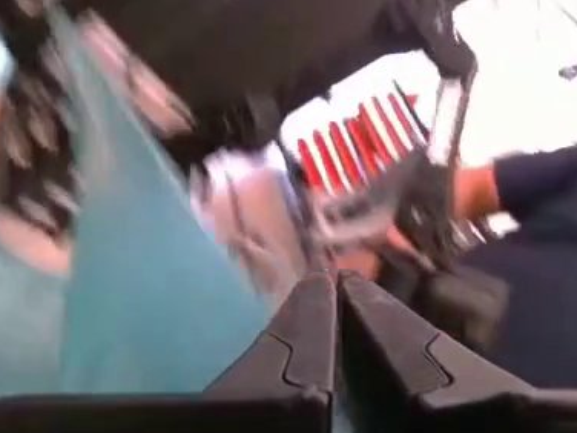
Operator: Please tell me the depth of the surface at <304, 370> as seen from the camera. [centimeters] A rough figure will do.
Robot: 6
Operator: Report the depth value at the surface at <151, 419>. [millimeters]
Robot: 35
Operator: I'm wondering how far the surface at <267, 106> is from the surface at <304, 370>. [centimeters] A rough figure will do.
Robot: 59
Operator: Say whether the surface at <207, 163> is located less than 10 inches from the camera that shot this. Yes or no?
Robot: no
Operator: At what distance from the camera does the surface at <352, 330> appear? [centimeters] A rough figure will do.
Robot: 8
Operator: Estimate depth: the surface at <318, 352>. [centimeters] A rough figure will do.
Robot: 7
